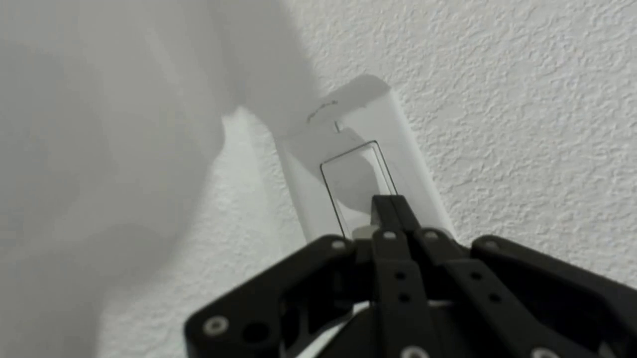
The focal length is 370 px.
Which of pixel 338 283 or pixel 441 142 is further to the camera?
pixel 441 142

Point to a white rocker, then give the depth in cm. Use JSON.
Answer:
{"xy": [348, 183], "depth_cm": 19.6}

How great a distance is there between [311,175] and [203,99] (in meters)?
0.082

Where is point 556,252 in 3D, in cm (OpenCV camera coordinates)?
(10.4, 3.2, 16.3)

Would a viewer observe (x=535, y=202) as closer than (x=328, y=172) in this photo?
Yes

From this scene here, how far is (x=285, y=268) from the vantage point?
10.7cm

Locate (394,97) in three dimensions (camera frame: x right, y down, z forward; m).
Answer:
(0.039, -0.045, 0.196)

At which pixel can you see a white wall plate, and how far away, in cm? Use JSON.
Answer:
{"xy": [418, 164], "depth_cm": 18.7}

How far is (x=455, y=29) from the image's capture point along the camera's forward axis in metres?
0.189

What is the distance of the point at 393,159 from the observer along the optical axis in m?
0.190

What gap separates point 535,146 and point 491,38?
0.058 m

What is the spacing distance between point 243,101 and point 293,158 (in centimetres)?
5.1

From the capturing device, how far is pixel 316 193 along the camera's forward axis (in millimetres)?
202

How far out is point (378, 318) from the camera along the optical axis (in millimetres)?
81

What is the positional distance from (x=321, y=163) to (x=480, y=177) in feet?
0.270

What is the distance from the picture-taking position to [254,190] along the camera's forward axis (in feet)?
0.704

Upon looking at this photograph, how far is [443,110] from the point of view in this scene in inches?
7.37

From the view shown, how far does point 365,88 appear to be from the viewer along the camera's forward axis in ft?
0.664
